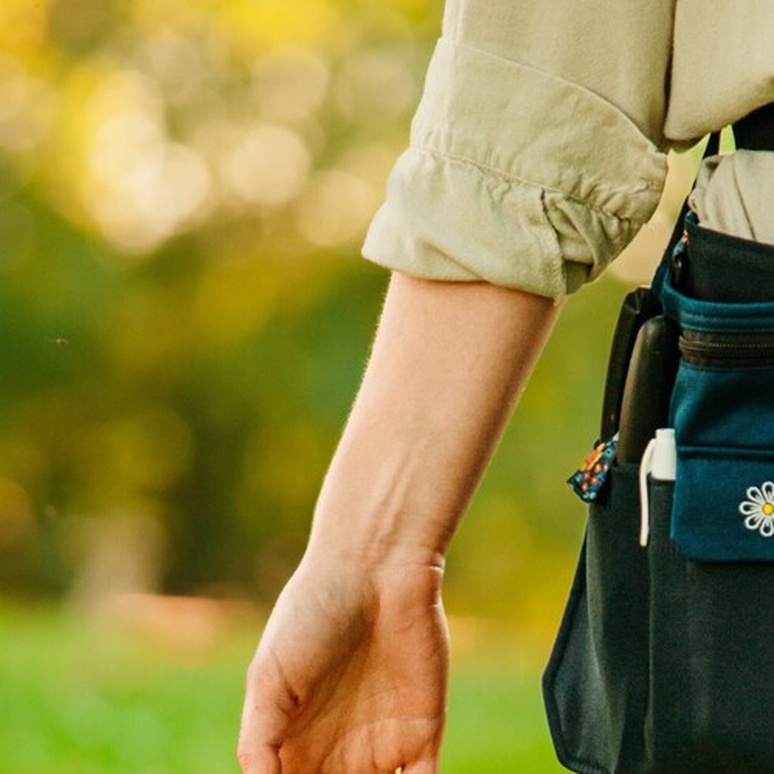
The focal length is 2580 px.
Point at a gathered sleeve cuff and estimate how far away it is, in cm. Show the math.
Pixel: (514, 180)
Opposite edges: (390, 186), (663, 171)
Size in pixels = sqrt((663 - 390)^2 + (186 - 171)^2) = 273 px
Physical size ≈ 12.4 cm
Distance = focal length * physical size / size in pixels = 2580 * 12.4 / 273 = 117.2 cm
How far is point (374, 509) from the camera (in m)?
1.220
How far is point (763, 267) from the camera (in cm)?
110.7
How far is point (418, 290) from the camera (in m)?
1.191
